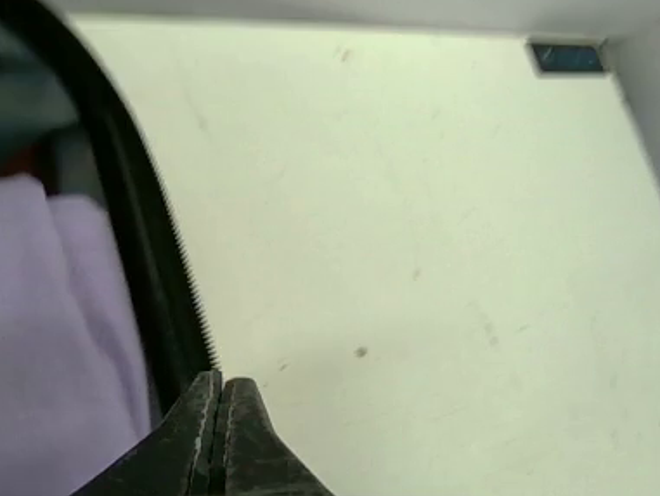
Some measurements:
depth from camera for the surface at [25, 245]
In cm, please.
19.7 centimetres
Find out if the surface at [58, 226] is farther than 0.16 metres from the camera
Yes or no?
Yes
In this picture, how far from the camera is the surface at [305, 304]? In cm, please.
39.3 centimetres
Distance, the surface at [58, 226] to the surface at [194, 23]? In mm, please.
243 millimetres
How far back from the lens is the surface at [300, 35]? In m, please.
0.463 metres
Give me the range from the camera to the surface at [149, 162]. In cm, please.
23.3 centimetres
